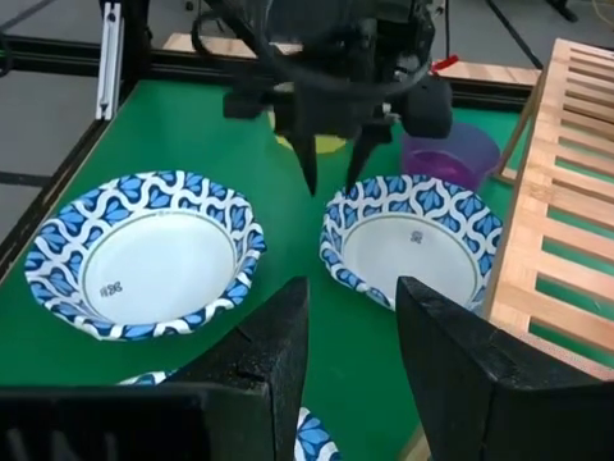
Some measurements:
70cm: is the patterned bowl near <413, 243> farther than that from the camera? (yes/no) No.
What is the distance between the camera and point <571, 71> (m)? Depth: 0.361m.
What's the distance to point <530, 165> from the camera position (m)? The camera is 0.241m from point <530, 165>.
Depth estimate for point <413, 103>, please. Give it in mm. Somewhere near 316mm.
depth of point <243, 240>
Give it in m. Close to 0.372m.
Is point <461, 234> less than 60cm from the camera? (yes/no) Yes.
